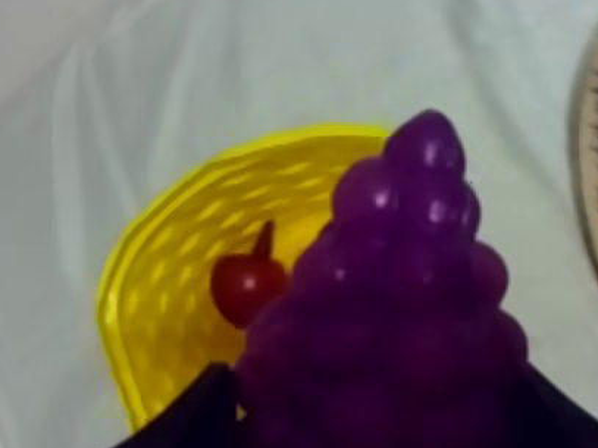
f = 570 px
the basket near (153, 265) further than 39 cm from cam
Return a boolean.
False

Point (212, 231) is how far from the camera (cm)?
31.6 cm

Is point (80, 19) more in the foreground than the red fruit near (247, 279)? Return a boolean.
False

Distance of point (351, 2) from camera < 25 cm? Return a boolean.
False

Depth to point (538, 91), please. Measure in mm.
326 mm

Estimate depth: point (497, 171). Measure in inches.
13.0 in

